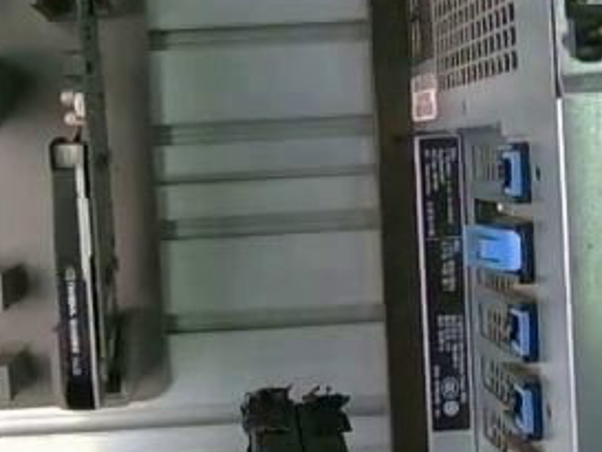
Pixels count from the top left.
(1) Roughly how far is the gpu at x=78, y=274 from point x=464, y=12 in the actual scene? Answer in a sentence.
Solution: The real-world distance between the gpu at x=78, y=274 and point x=464, y=12 is approximately 149 mm.
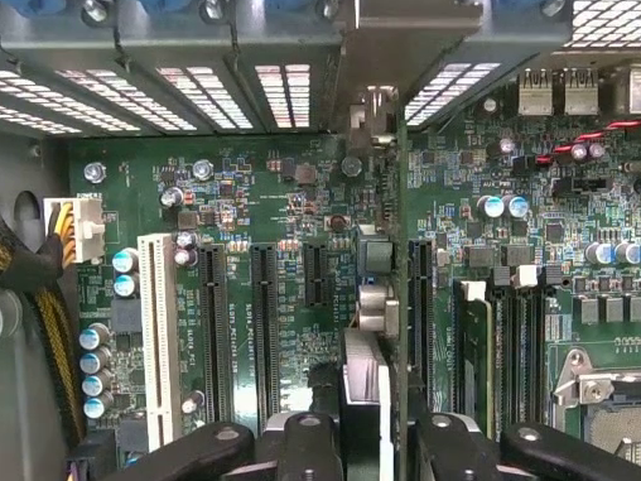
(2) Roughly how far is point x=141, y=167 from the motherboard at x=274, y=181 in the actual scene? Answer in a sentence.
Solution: The real-world distance between point x=141, y=167 and the motherboard at x=274, y=181 is approximately 52 mm.
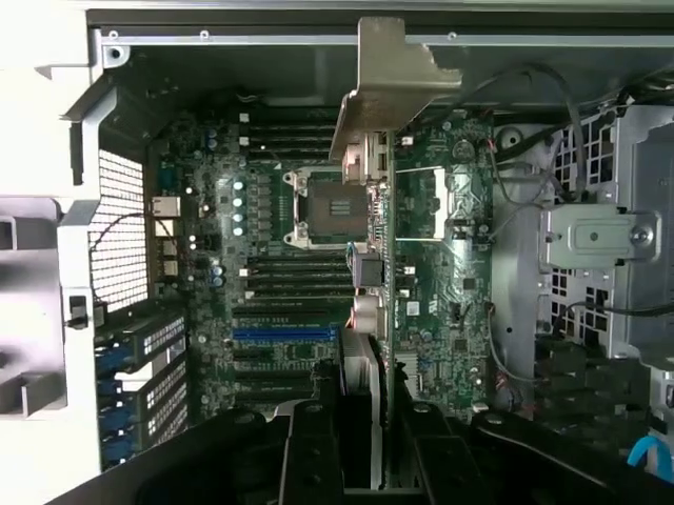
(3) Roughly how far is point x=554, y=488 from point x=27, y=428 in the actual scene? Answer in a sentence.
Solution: The real-world distance between point x=554, y=488 and point x=27, y=428 is approximately 498 mm.
